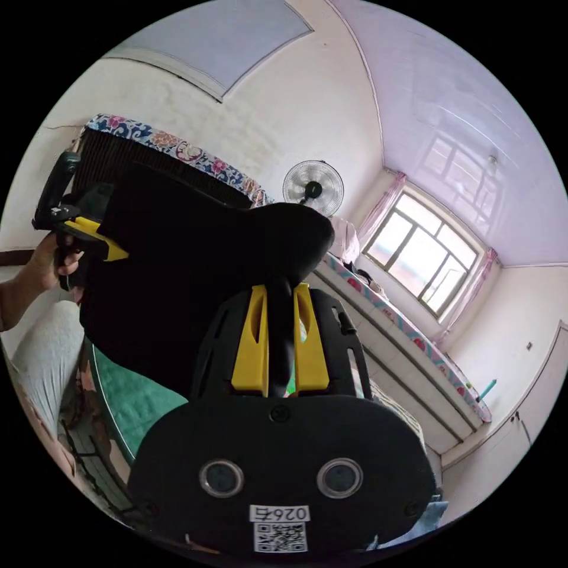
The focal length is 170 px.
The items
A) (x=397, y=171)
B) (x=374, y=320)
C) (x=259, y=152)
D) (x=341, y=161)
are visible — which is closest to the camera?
(x=259, y=152)

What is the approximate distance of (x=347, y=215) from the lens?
3.044m

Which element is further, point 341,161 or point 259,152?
point 341,161

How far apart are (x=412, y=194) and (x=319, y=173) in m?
3.439

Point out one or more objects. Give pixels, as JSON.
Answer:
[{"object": "pants", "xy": [189, 265]}]

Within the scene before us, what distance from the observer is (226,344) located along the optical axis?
74mm

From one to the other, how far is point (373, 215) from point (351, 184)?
0.931 metres

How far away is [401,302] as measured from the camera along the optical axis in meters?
2.881

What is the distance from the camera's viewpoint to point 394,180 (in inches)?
106.65

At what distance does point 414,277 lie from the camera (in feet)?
9.499

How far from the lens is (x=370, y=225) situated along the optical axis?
2992mm

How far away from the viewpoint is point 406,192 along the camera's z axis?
285.4cm

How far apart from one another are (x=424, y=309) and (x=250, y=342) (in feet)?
12.700

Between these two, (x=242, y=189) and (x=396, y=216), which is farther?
(x=396, y=216)

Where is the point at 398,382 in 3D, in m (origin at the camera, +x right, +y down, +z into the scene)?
(1.052, 0.882, 1.173)

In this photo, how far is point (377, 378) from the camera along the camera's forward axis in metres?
1.265

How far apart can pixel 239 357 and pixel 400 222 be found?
4.148m

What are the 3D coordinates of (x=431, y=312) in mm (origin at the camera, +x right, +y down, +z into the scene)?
(3074, 538, 2667)
